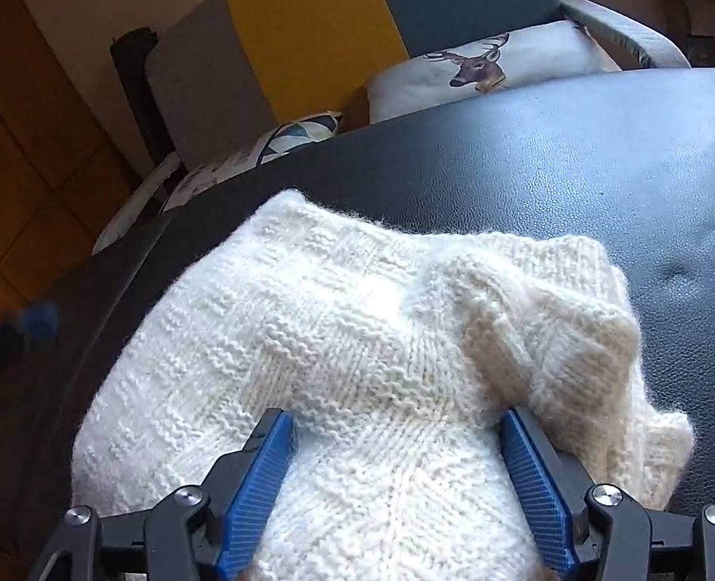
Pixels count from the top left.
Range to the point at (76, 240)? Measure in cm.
I'd estimate 119.0 cm.
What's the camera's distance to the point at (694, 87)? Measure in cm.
About 24.8 cm.
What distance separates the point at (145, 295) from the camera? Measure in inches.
About 16.2 in from the camera.
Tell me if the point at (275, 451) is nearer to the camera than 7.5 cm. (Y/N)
N
